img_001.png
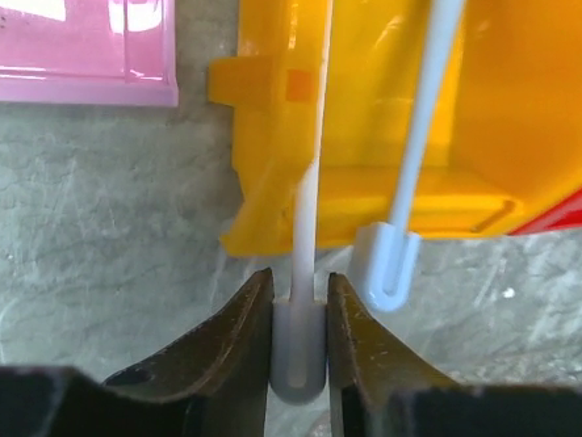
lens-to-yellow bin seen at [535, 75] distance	181 millimetres.
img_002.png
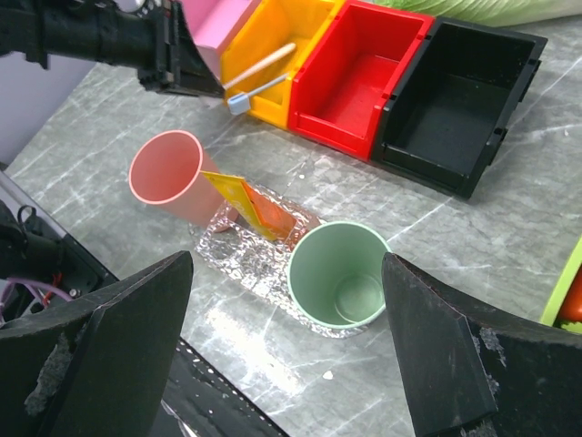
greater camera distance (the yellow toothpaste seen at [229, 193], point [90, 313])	The yellow toothpaste seen at [229, 193].
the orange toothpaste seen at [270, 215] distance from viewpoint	322 millimetres.
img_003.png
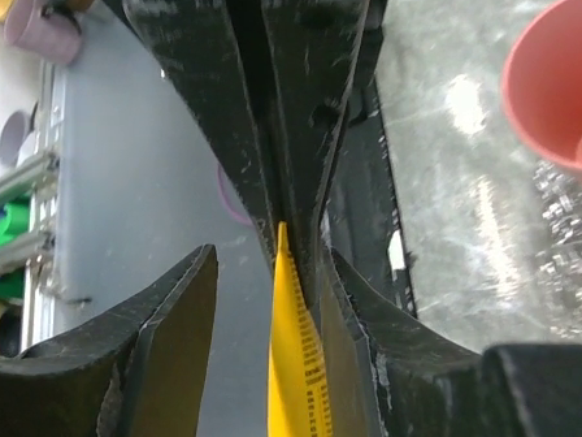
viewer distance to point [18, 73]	2297 millimetres.
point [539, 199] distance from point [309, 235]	246 millimetres.
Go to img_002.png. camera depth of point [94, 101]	650 millimetres.
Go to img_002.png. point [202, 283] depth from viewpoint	461 millimetres.
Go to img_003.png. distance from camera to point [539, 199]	345 millimetres.
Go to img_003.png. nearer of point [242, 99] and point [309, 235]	Point [242, 99].
